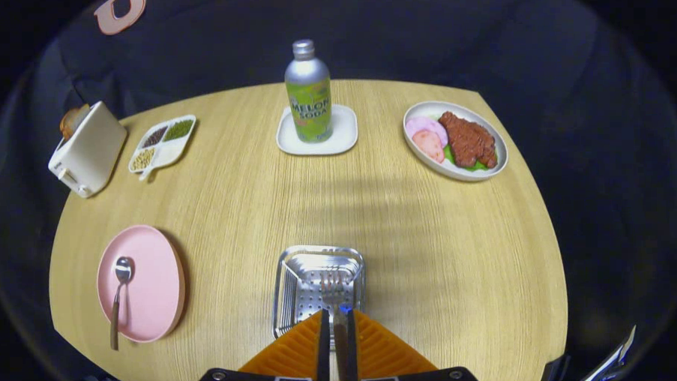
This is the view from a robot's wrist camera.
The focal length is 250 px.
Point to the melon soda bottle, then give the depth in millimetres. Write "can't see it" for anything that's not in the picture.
(309, 91), 307 millimeters
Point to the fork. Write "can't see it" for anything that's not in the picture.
(331, 289)
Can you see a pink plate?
Yep.
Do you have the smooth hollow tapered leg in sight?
Nope.
